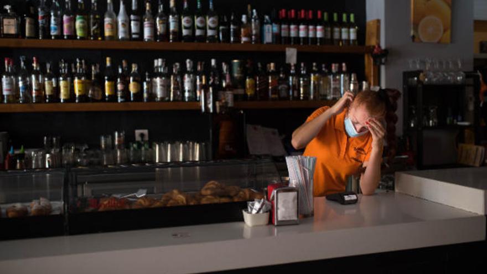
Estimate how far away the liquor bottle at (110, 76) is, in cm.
352.0
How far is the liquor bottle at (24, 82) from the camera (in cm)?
336.1
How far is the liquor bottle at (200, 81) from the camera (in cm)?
366.4
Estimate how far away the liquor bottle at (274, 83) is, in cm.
385.0
